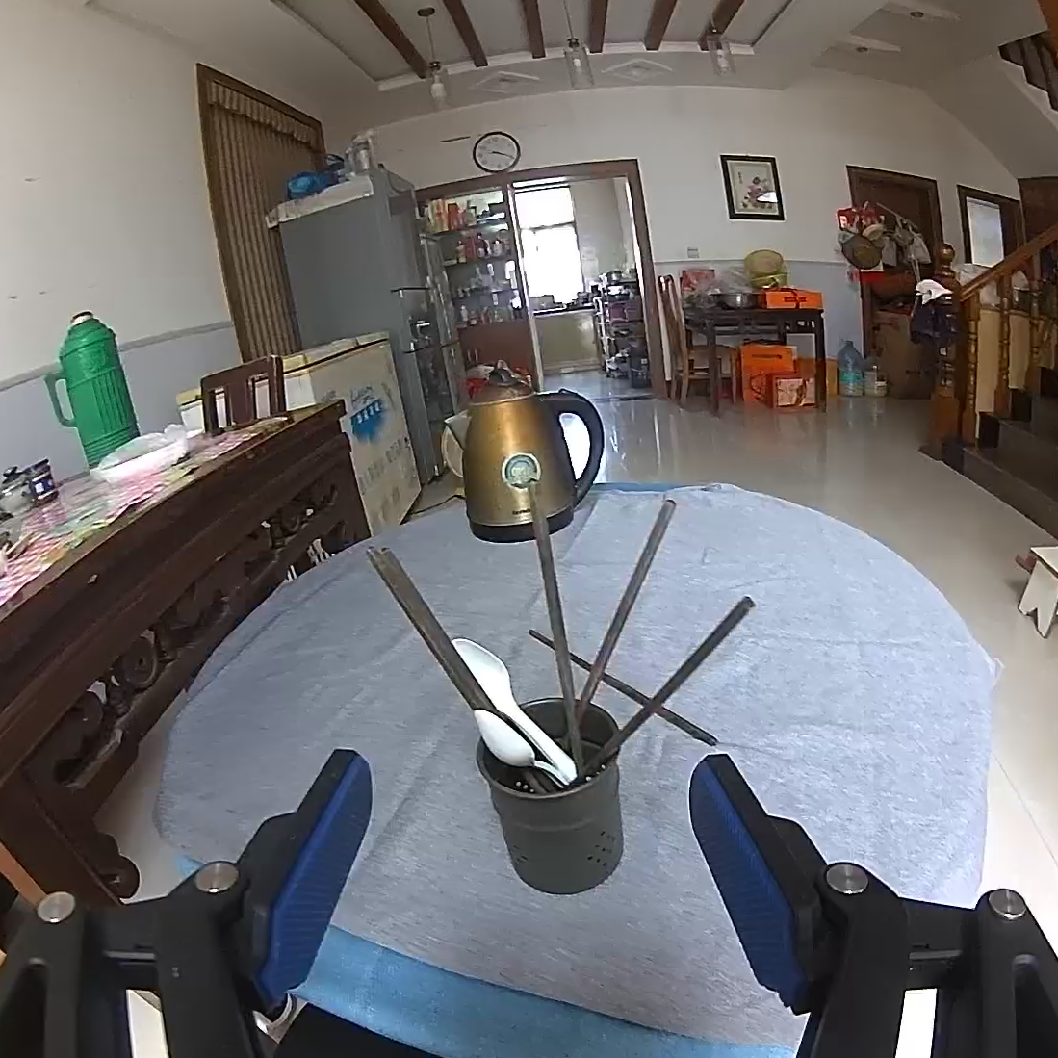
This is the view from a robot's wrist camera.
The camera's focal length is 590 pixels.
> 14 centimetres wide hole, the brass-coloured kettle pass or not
no
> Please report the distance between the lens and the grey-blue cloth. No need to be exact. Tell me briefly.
43 centimetres.
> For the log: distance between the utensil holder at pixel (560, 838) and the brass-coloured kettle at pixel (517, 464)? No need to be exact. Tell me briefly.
Approximately 56 centimetres.
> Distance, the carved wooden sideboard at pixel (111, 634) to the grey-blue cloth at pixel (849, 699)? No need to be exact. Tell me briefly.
Close to 69 centimetres.
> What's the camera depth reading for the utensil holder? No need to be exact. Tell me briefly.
30 centimetres or so.
